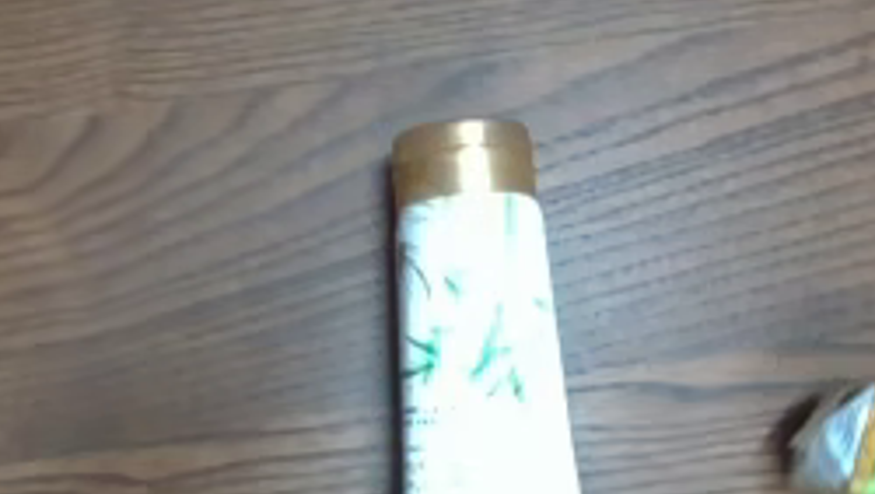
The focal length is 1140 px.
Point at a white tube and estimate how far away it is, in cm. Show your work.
Location: (491, 485)
Edge pixels: (404, 452), (569, 446)
Apparent size = sqrt((569 - 404)^2 + (452 - 446)^2) = 165 px
Actual size: about 5.3 cm
Distance from the camera = focal length * actual size / apparent size = 1140 * 5.3 / 165 = 36.6 cm
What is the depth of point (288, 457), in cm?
39.8
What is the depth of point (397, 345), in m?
0.403
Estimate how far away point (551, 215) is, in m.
0.411
